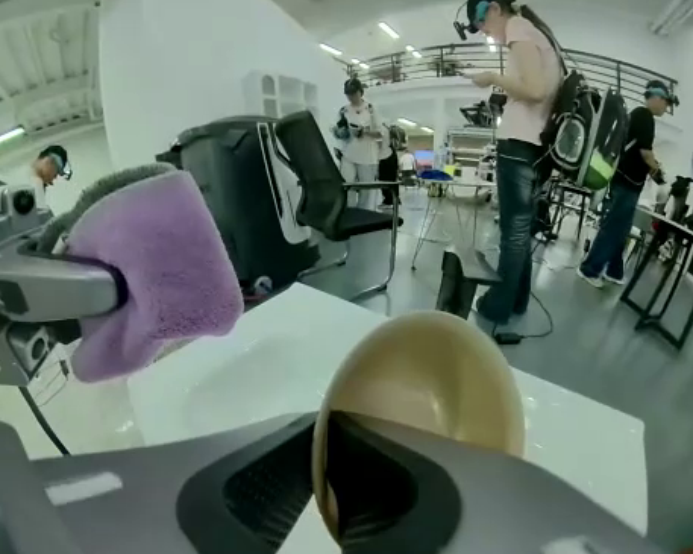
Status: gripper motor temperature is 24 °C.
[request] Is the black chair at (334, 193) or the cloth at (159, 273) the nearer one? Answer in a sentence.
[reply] Of the two, the black chair at (334, 193) and the cloth at (159, 273), the one nearest the camera is the cloth.
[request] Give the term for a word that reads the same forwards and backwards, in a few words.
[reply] A palindrome
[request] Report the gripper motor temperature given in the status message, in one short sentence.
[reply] The gripper motor temperature is 24 °C.
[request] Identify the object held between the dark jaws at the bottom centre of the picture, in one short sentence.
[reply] It is a bowl.
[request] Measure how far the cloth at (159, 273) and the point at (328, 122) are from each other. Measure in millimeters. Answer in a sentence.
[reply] The distance separating the cloth at (159, 273) and the point at (328, 122) is roughly 3796 millimeters.
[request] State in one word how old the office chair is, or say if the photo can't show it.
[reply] Unknown
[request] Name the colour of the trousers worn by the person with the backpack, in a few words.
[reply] Dark blue
